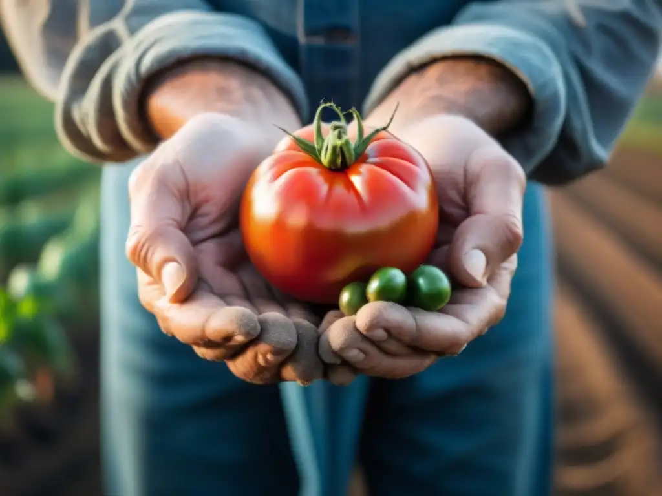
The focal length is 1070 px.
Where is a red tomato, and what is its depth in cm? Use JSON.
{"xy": [337, 216], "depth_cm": 49.4}
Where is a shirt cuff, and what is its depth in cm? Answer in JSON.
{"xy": [143, 56], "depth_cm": 57.9}
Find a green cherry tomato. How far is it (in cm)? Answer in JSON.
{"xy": [428, 288], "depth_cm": 47.7}
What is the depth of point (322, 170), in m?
0.507
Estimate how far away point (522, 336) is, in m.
0.647
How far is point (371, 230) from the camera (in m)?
0.494
